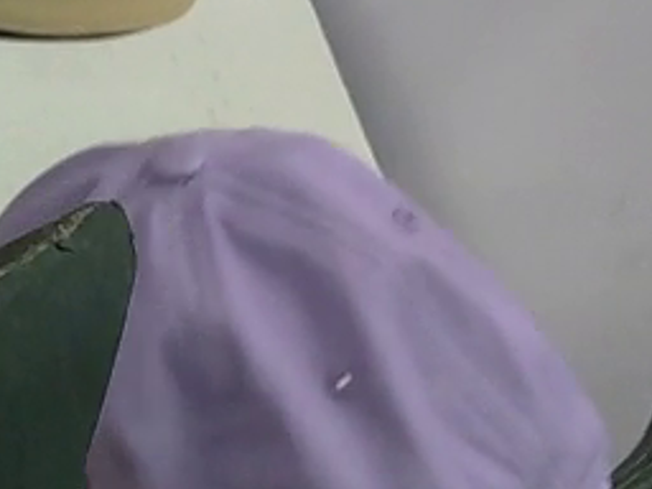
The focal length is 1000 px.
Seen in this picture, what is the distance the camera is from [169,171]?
27.4 centimetres

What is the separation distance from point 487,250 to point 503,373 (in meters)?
0.70

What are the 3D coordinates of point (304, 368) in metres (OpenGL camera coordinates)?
(-0.005, -0.031, -0.261)

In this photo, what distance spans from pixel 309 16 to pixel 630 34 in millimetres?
324

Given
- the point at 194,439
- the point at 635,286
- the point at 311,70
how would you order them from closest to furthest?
1. the point at 194,439
2. the point at 635,286
3. the point at 311,70

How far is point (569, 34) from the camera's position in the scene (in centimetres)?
88.5

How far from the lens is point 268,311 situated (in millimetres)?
263

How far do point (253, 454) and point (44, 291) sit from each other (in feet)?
0.48

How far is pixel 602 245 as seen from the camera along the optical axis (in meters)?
0.90

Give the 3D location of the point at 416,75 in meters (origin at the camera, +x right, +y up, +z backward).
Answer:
(0.092, 0.171, -0.998)

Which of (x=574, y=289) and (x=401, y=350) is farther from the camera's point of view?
(x=574, y=289)

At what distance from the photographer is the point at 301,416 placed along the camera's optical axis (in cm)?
25.8

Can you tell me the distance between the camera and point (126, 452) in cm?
26.2

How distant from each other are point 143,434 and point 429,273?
0.08 metres

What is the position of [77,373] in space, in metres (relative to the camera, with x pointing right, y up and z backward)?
(-0.031, -0.016, -0.135)

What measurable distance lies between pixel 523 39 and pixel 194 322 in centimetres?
72.4

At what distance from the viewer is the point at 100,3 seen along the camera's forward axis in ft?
1.16

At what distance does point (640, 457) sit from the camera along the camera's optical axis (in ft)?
1.08

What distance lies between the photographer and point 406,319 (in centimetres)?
27.1

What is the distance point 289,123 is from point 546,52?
0.25 m

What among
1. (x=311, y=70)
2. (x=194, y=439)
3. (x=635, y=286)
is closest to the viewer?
(x=194, y=439)
